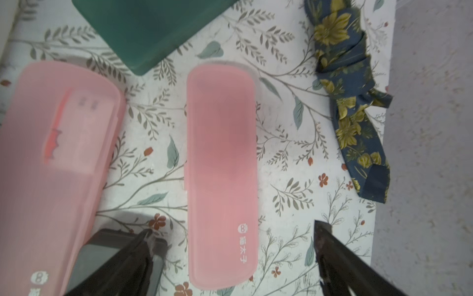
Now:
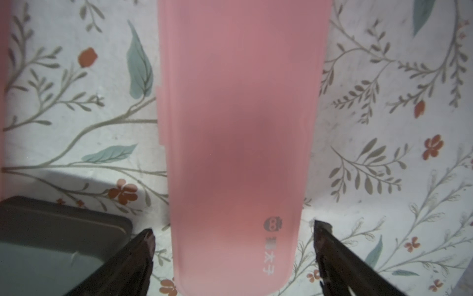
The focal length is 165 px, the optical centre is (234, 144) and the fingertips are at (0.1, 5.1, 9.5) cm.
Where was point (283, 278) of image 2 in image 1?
[253, 266]
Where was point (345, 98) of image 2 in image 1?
[272, 159]
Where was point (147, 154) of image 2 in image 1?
[173, 197]
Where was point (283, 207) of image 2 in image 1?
[247, 217]
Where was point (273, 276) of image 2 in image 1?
[246, 263]
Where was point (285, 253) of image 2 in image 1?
[252, 247]
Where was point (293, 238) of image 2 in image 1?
[255, 238]
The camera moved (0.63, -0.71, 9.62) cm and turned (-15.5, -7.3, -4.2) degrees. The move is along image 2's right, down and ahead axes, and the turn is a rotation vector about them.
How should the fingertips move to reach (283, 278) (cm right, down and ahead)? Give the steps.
In image 1: (253, 266)
Lens distortion: small
Without the rotation = (253, 266) rotated by (15.5, 7.3, 4.2) degrees = (264, 210)
Parallax in y = 210 - 278 = -68 px
Pixels from centre = 210 - 144 = 66 px
Depth = (focal length * move down - pixels from centre * move ahead) / parallax = (165 * (-0.71) - 66 * 9.62) / (-68) = (-117.15 - 634.92) / (-68) = -752.07 / (-68) = 11.1 cm
Right of the camera ~ 3.3 cm
Down from the camera ~ 8.4 cm
Offset = (right, down, depth) - fingertips = (3.3, 8.4, 11.1) - (0.1, 5.1, 9.5) = (3.2, 3.3, 1.6) cm
If I closed now, would that point be between the fingertips? no
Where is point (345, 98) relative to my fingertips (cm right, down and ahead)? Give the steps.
In image 1: (272, 159)
Lens distortion: small
Without the rotation = (272, 159) rotated by (15.5, 7.3, 4.2) degrees = (296, 117)
Parallax in x = 296 - 345 = -49 px
Pixels from centre = 296 - 234 = 62 px
Depth = (focal length * move right - pixels from centre * move ahead) / parallax = (165 * 0.63 - 62 * 9.62) / (-49) = (103.95 - 596.44) / (-49) = -492.49 / (-49) = 10.1 cm
Right of the camera ~ 6.8 cm
Down from the camera ~ -2.6 cm
Offset = (right, down, depth) - fingertips = (6.8, -2.6, 10.1) - (0.1, 5.1, 9.5) = (6.7, -7.7, 0.6) cm
If I closed now, would that point be between the fingertips? no
